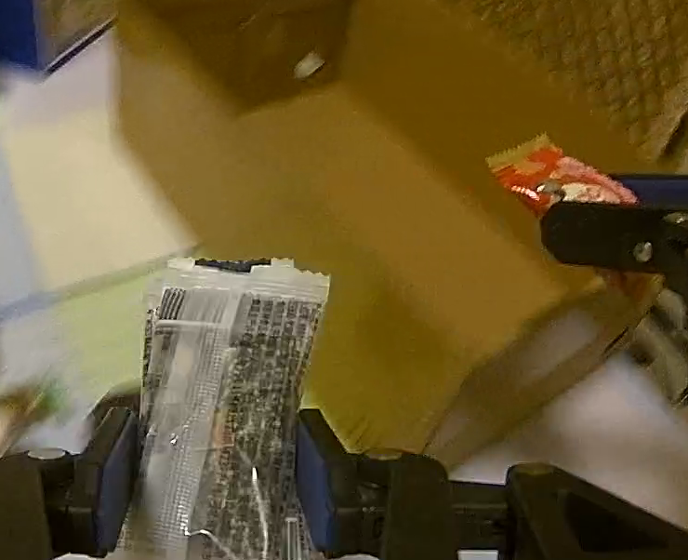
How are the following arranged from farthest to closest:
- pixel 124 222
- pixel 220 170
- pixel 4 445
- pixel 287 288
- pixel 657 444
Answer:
1. pixel 124 222
2. pixel 657 444
3. pixel 220 170
4. pixel 4 445
5. pixel 287 288

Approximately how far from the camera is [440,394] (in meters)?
0.28

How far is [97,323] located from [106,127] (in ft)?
0.63

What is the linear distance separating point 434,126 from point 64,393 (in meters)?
0.34

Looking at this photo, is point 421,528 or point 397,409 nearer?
point 421,528

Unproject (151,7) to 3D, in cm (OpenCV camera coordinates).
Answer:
(-12.5, -18.3, 42.6)

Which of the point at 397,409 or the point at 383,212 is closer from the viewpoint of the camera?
the point at 397,409

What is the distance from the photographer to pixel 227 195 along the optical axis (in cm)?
37.0

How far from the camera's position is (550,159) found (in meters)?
0.22

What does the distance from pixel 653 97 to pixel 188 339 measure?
77.1 centimetres

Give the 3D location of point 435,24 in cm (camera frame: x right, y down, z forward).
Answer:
(7.2, -18.4, 48.3)

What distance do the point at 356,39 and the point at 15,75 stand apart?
0.30 meters

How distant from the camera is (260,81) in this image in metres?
0.54

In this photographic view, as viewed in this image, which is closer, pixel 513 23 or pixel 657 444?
pixel 657 444

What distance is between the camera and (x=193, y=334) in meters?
0.15

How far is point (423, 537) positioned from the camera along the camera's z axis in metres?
0.08

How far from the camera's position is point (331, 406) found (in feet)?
1.17

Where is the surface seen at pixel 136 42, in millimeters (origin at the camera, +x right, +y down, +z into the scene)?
(-125, -147, 397)

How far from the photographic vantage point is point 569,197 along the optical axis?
20.6 cm

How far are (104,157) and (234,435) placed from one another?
0.39 meters

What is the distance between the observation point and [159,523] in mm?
134

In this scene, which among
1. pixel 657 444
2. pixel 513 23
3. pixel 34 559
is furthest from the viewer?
pixel 513 23

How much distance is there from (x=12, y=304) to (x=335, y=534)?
342 millimetres
